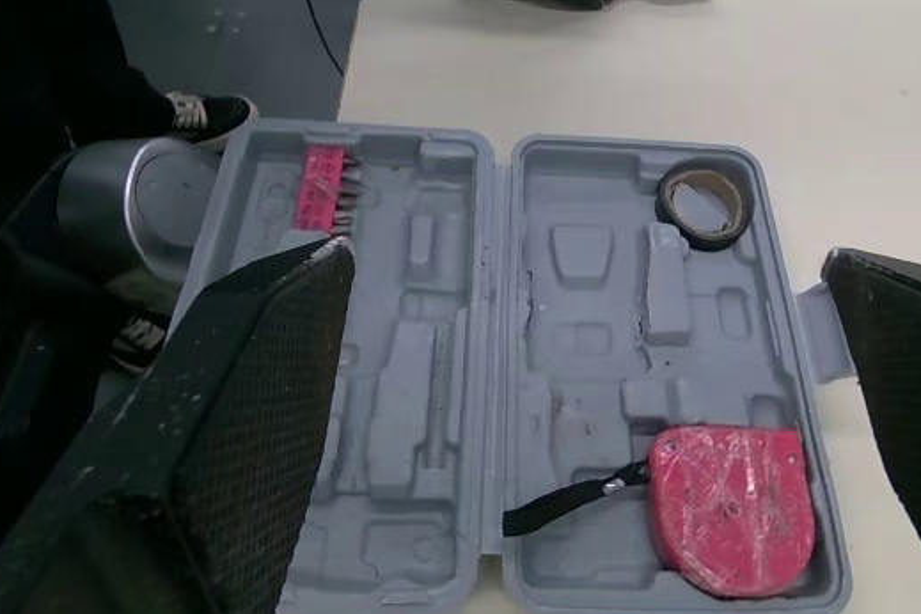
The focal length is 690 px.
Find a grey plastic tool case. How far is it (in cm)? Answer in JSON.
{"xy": [519, 361], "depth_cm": 26.7}
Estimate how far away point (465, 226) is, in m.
0.309
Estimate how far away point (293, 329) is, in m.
0.076
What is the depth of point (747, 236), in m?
0.313
